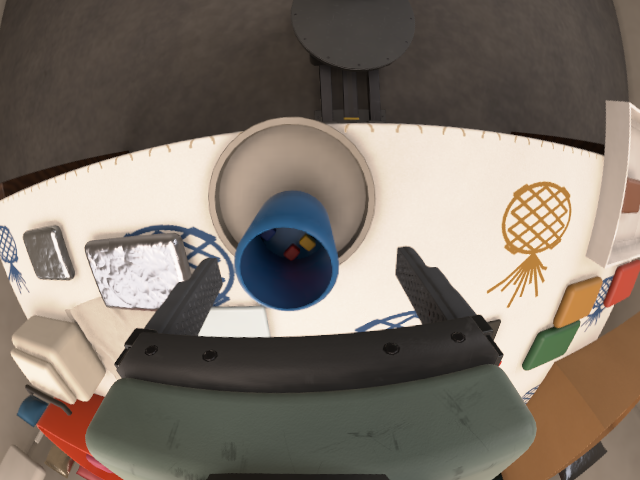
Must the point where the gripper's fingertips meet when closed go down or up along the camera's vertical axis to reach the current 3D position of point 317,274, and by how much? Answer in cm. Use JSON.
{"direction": "down", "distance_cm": 2.5}

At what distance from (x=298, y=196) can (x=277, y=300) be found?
127 mm

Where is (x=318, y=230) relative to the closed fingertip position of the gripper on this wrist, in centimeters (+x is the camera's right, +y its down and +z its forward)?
(0.7, -2.5, 8.1)

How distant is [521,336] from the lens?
0.507m

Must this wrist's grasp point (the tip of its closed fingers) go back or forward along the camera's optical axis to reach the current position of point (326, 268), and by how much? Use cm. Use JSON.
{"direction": "forward", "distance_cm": 14.8}

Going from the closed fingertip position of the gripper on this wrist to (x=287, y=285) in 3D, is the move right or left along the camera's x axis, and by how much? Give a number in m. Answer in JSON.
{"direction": "left", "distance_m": 0.032}

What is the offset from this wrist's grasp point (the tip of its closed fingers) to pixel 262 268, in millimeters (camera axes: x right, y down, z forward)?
(-64, 19, 165)

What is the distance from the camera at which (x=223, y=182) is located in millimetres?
346

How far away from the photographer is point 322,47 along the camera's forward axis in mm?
693

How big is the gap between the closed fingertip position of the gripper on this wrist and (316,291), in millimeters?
134

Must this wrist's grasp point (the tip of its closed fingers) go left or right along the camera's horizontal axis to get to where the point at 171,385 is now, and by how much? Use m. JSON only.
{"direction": "left", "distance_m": 0.031}

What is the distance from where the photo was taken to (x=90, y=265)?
355 millimetres

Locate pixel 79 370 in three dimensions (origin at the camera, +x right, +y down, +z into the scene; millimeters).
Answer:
(-568, 308, 397)

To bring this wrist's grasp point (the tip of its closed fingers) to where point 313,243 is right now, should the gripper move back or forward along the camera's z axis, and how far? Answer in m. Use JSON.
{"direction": "forward", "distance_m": 0.203}

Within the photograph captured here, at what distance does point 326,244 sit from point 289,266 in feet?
0.441

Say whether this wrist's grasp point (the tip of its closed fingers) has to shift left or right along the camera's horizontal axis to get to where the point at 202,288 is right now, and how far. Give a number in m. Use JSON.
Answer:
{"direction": "left", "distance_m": 0.054}

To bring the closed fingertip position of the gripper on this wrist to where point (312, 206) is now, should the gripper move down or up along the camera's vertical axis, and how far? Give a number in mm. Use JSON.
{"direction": "up", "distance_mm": 55}

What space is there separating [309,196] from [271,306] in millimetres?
151

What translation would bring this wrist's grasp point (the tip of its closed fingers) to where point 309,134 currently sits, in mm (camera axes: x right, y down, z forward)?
(-6, -153, 165)

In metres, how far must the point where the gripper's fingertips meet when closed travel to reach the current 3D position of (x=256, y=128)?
0.219
